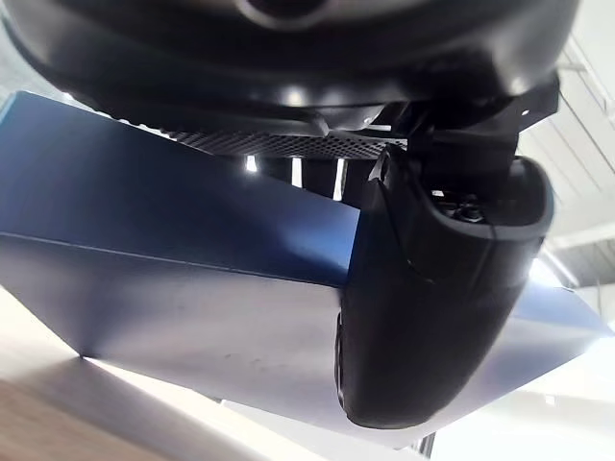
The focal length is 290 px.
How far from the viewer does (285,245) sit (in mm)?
97

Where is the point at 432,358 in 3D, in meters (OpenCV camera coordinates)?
(0.026, 0.026, 0.065)

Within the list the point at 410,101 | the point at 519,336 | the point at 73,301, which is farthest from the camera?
the point at 519,336

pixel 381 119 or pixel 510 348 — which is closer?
pixel 381 119

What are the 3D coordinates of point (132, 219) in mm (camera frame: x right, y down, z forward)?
(-57, -8, 88)

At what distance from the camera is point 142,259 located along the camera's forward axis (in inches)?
3.48

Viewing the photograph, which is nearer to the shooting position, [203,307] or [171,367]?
[203,307]

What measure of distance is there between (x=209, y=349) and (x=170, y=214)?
8.0cm

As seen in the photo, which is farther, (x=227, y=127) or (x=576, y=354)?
(x=576, y=354)

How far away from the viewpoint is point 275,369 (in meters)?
0.155

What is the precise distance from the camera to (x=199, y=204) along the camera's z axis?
0.312 ft

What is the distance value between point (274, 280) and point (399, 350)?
0.045m

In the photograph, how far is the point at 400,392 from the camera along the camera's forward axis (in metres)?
0.073

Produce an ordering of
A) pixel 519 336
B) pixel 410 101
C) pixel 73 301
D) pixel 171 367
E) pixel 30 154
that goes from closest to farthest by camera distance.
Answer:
pixel 410 101
pixel 30 154
pixel 73 301
pixel 519 336
pixel 171 367

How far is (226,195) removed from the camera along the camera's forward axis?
10.0cm

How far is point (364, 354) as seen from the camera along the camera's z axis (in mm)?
72

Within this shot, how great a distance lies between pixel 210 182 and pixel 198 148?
0.041 feet

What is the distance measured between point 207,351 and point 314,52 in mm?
143

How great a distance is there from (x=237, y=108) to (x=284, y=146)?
1.40 inches

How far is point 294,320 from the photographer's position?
0.115 metres

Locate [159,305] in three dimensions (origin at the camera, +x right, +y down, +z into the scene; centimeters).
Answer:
(-6.2, 2.4, 11.3)

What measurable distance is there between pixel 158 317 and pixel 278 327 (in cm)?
5.1

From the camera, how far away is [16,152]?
0.090 metres
